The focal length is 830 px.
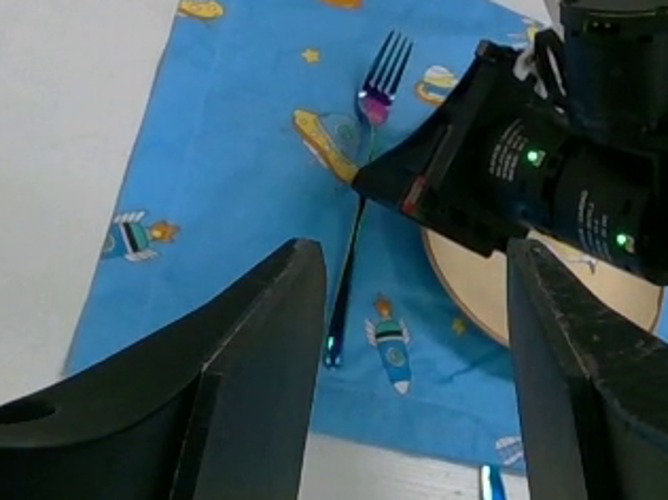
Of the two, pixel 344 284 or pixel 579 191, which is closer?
pixel 579 191

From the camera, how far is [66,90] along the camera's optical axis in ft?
1.475

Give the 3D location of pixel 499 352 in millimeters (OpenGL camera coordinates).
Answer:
(99, -61, -494)

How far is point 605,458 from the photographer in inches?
2.56

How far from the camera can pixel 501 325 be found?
482 millimetres

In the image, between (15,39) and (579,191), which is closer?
(579,191)

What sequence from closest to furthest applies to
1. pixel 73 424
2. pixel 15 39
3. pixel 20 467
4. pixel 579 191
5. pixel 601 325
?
pixel 20 467
pixel 73 424
pixel 601 325
pixel 579 191
pixel 15 39

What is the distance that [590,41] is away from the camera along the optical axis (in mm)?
296

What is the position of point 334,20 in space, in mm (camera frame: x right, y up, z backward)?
(0, 154, -547)

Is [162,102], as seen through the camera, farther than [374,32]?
No

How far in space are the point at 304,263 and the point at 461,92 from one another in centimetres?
31.2

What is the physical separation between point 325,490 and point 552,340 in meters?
0.346

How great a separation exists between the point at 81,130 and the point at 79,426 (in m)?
0.396

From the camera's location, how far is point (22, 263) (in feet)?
1.330

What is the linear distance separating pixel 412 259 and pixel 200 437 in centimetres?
41.8

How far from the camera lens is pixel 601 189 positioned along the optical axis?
0.329m

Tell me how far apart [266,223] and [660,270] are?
0.723ft

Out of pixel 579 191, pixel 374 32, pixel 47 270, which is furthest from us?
pixel 374 32

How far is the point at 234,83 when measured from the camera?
1.615 ft

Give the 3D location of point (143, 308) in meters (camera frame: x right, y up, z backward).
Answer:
(-0.091, -0.027, -0.420)

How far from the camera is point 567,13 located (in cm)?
30.2

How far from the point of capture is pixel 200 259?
0.441 meters

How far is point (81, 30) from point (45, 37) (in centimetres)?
2.0
